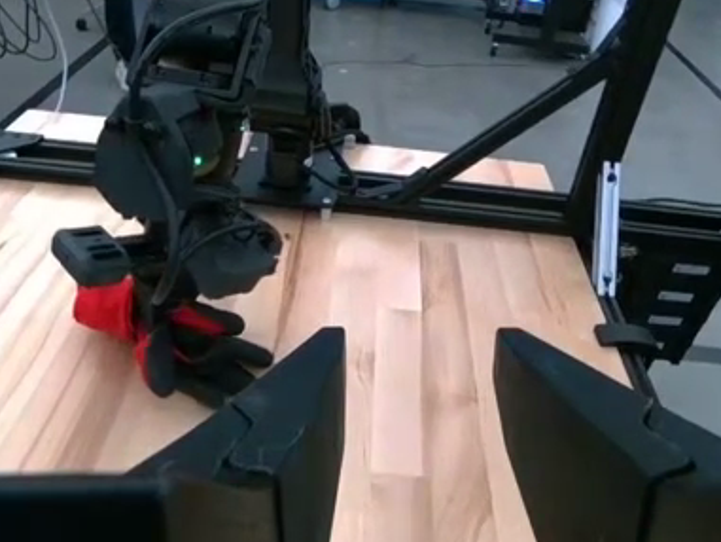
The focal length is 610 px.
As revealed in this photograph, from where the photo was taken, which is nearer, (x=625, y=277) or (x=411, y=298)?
(x=411, y=298)

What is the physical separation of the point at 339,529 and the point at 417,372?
167 mm

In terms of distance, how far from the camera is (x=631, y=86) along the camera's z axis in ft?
2.10

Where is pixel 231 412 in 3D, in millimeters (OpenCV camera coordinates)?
(-16, 17, 75)

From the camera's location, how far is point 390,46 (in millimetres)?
3841

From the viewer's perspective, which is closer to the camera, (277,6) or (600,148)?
(277,6)

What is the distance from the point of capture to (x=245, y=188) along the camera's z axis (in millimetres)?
736

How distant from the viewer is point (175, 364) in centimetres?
49.7

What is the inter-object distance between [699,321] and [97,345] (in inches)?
29.15

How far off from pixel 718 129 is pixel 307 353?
3.83 metres

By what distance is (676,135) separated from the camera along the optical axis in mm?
3181

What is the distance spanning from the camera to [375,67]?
3516 millimetres

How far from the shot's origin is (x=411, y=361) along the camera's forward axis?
570 millimetres

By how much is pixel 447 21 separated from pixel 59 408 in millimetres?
4405

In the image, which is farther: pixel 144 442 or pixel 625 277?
pixel 625 277

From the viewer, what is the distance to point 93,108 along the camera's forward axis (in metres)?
2.75

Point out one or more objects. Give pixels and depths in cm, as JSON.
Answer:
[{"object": "glove", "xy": [176, 345], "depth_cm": 50.0}]

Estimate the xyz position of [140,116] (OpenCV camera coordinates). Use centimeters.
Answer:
(-13.0, -9.1, 36.0)
